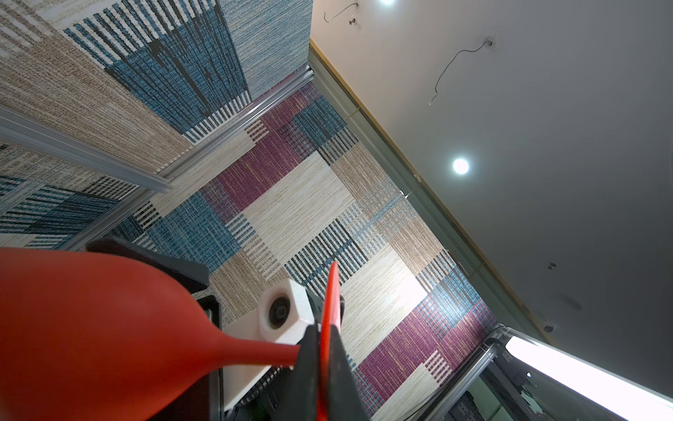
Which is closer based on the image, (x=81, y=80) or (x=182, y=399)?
(x=182, y=399)

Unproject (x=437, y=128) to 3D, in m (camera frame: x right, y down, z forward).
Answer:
(0.951, -0.606, 2.007)

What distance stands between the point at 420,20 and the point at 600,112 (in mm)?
1112

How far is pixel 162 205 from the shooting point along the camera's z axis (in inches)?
28.78

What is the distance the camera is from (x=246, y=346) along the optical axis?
10.0 cm

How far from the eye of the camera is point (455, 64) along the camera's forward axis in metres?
1.56

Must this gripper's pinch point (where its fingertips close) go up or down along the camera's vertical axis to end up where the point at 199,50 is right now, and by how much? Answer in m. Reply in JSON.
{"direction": "up", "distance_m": 0.339}

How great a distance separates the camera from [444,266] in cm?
76.7

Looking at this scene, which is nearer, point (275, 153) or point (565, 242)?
point (275, 153)

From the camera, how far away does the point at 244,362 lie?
9.8 centimetres

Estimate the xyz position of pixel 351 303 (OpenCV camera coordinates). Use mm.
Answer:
(81, 289, 734)

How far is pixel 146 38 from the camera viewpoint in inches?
15.25

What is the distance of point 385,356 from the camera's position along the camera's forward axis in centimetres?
72.8

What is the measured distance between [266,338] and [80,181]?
65.7 cm

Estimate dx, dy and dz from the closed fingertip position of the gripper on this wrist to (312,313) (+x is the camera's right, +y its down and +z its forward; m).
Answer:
(-0.010, 0.022, 0.073)

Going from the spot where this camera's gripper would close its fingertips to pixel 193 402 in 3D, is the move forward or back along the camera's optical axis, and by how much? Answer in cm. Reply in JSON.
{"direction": "forward", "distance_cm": 4.4}

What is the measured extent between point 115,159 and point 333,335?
2.040 feet

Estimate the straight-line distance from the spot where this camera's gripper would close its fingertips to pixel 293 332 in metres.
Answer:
0.07

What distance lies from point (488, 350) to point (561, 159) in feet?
4.22

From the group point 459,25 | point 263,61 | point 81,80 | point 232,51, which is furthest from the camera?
point 459,25

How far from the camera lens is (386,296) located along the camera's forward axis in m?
0.74

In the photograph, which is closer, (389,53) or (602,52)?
(602,52)

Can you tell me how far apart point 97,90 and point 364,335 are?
825 millimetres

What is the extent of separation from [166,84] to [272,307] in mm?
518

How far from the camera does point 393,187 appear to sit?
782 mm

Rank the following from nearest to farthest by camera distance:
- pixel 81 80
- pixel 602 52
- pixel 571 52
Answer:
pixel 81 80 → pixel 602 52 → pixel 571 52

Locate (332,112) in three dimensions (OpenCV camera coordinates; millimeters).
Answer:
(24, -298, 810)
